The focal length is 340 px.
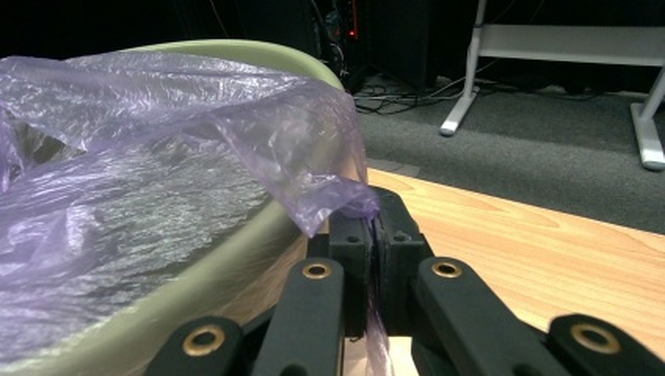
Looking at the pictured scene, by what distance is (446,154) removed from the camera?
1.499 m

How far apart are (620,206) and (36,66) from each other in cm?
152.0

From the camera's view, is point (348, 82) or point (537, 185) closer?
point (537, 185)

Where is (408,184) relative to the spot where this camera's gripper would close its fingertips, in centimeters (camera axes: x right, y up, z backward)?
(7.9, 1.1, -27.9)

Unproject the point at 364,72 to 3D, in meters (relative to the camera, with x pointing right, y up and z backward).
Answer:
(0.198, 0.694, -2.048)

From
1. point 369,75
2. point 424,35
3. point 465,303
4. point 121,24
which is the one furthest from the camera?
point 369,75

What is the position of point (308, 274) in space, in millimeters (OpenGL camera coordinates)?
(-5, -18, -70)

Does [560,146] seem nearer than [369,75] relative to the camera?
Yes

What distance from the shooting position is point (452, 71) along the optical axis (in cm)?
184.7

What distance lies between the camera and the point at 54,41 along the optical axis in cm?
114.1

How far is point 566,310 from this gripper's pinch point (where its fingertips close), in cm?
24.3

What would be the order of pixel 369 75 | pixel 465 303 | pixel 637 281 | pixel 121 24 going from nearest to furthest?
pixel 465 303 < pixel 637 281 < pixel 121 24 < pixel 369 75

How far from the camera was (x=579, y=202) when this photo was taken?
119.8 cm

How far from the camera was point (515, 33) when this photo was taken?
1.574 metres

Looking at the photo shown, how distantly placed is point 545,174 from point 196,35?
4.924 ft

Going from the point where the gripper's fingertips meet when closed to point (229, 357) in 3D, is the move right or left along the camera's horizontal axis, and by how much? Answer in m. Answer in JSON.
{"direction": "left", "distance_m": 0.024}

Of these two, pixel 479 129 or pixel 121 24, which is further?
pixel 479 129

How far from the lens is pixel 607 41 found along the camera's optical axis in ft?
4.711

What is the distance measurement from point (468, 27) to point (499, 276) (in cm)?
171.0

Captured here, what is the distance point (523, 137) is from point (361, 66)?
3.217 feet

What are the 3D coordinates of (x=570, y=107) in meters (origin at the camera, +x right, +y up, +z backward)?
(1.174, 0.399, -1.667)

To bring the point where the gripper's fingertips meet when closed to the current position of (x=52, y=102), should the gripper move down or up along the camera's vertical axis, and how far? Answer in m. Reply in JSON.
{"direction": "up", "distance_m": 0.053}

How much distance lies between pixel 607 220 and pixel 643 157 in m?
0.383

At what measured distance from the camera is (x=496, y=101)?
179.3 cm

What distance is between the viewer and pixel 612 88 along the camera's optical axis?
167.6cm

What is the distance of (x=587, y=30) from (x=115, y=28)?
6.291 ft

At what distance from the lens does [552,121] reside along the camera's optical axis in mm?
1595
